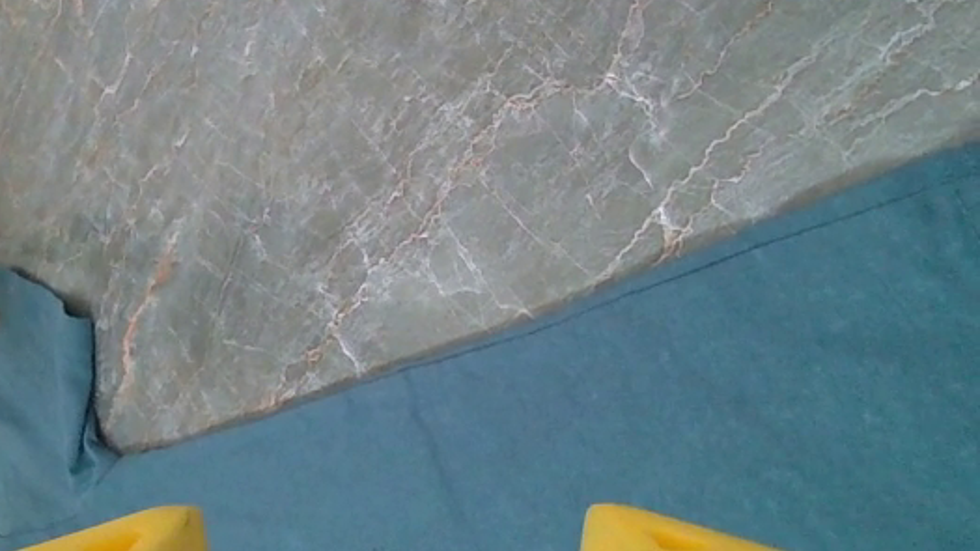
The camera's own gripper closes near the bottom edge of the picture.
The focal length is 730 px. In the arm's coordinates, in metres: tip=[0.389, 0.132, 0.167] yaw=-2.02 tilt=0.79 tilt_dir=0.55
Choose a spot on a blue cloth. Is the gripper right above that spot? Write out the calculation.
Blue cloth: pixel (775, 391)
Going straight down, the gripper lands at: (728, 364)
Error right in the image ≈ 0.012 m
Error up in the image ≈ -0.006 m
Image right, in the arm's axes = (cos(yaw), sin(yaw)) = (cos(-2.02), sin(-2.02)) = (-0.434, -0.901)
Image up, in the arm's axes = (-sin(yaw), cos(yaw)) = (0.901, -0.434)
Move = error right · image right + error up · image up = 0.012 · (-0.434, -0.901) + (-0.006) · (0.901, -0.434) = (-0.011, -0.008) m
Target = tip + move = (0.389, 0.132) + (-0.011, -0.008) = (0.378, 0.124) m
Distance to move = √((-0.011)² + (-0.008)²) = 0.014 m
Lined up (within 0.02 m)? 0.014 < 0.02, so yes
